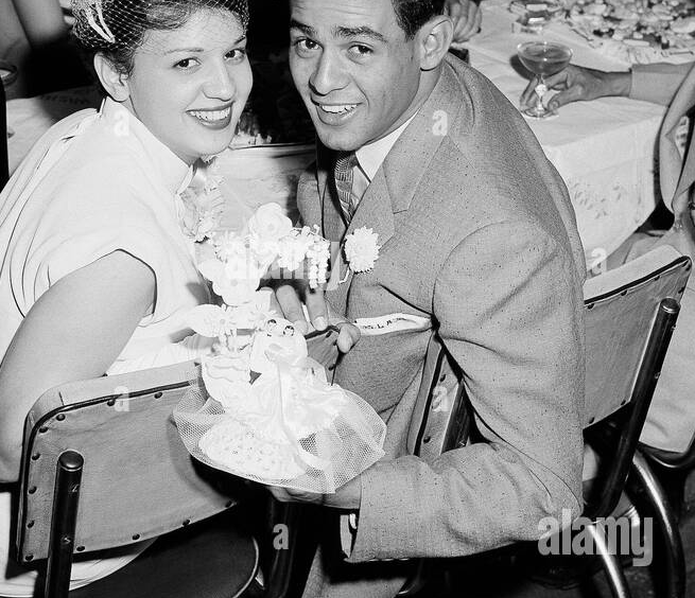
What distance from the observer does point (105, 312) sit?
1.69m

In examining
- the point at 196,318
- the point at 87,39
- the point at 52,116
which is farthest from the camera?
the point at 52,116

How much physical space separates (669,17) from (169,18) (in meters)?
2.01

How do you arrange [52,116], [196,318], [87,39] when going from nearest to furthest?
[196,318], [87,39], [52,116]

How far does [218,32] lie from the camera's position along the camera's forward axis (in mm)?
1870

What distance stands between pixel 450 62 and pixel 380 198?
0.29m

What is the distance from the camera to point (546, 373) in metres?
1.75

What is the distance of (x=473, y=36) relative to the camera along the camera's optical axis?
3.33m

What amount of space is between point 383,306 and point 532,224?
278 mm

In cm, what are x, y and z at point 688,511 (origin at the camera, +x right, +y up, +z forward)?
(79, -49, 305)

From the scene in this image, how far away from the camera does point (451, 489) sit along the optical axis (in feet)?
5.83

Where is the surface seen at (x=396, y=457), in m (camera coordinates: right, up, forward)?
(0.07, -0.24, 1.97)

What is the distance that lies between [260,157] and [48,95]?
55cm

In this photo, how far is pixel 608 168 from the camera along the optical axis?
9.47 feet

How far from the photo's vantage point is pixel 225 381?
156 cm

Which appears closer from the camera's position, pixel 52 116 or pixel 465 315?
pixel 465 315

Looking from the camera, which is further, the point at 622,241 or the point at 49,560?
the point at 622,241

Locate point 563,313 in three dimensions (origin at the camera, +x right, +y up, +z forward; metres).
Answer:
(0.29, -0.02, 1.77)

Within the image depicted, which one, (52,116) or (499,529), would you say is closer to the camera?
(499,529)

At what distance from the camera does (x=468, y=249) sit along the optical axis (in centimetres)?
178

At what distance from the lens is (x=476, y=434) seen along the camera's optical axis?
2.12 meters

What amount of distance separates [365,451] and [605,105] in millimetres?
1546

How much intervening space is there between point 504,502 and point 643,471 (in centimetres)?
82
